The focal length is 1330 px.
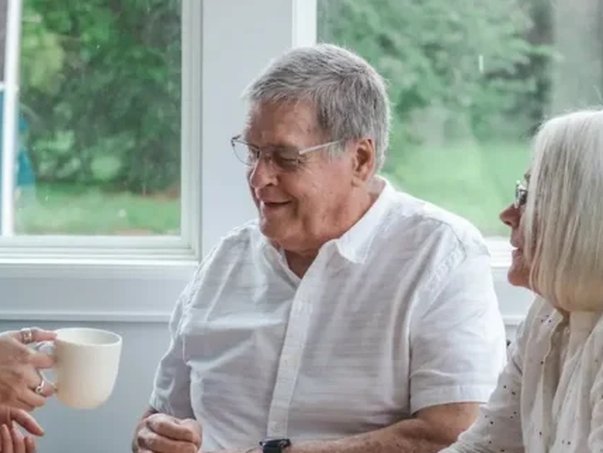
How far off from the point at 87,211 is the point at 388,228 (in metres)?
1.00

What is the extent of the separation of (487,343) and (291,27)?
0.95 meters

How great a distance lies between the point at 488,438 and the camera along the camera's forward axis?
1.96 m

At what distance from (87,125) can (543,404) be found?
159cm

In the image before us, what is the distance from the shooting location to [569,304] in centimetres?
173

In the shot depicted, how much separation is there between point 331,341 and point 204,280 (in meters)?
0.31

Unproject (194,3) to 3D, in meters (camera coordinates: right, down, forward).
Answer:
(-0.24, -0.49, 2.94)

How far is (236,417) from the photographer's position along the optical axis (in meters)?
2.34

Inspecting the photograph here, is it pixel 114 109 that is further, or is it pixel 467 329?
pixel 114 109

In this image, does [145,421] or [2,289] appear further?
[2,289]

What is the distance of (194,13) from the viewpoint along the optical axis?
2947 mm

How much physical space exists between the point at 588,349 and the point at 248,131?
0.85 m

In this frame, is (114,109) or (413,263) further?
(114,109)

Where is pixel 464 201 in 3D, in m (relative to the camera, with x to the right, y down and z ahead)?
(0.38, -0.06, 3.11)

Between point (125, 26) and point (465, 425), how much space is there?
1.35 m

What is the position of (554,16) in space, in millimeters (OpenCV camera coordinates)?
(579, -481, 3077)

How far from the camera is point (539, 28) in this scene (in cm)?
308

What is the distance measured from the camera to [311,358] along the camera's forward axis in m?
2.29

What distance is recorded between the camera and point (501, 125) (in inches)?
122

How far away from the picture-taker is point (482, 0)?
307 centimetres

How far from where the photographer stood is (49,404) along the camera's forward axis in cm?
292
